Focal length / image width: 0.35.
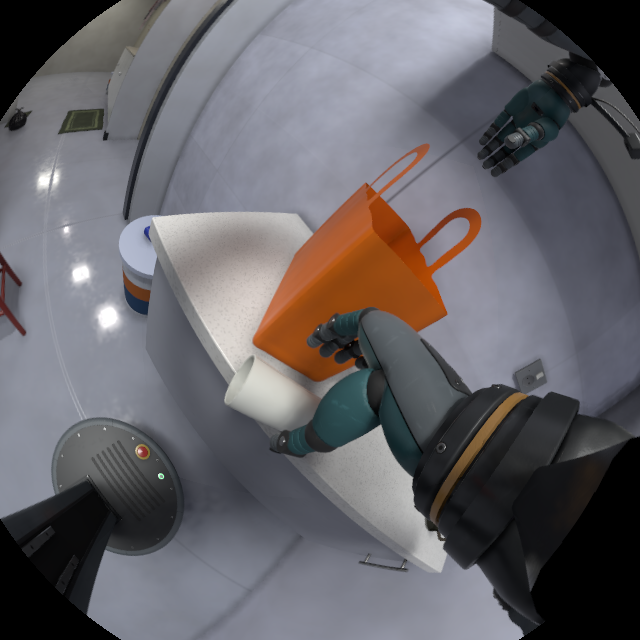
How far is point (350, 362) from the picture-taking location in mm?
293

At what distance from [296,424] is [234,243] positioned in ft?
1.057

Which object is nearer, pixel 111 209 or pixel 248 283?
pixel 248 283

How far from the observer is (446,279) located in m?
0.473

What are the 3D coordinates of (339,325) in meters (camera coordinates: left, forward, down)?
(-0.015, 0.170, 0.004)

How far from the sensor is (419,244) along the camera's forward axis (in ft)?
1.106

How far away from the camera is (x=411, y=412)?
0.071 meters

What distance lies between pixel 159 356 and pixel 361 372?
0.685 meters

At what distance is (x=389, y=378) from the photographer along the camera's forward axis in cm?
8.9

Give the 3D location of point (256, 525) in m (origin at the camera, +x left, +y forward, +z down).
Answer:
(0.274, 0.666, 0.885)

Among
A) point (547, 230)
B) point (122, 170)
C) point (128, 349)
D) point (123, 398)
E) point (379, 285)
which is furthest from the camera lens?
point (122, 170)

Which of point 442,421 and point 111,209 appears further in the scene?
point 111,209

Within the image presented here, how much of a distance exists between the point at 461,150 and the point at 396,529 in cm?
79.2

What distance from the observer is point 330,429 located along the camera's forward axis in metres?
0.101

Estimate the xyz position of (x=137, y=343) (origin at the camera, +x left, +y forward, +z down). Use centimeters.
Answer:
(78.4, 75.1, 10.1)

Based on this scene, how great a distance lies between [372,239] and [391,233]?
287 millimetres

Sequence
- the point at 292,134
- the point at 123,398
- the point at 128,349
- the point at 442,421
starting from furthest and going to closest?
1. the point at 128,349
2. the point at 123,398
3. the point at 292,134
4. the point at 442,421

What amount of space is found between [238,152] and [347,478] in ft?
3.211

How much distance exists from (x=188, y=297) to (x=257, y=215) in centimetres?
29.3

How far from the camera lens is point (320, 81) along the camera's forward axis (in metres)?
0.404

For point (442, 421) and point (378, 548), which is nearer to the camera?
point (442, 421)

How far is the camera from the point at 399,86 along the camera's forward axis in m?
0.327

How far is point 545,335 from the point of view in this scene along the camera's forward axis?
14.34 inches
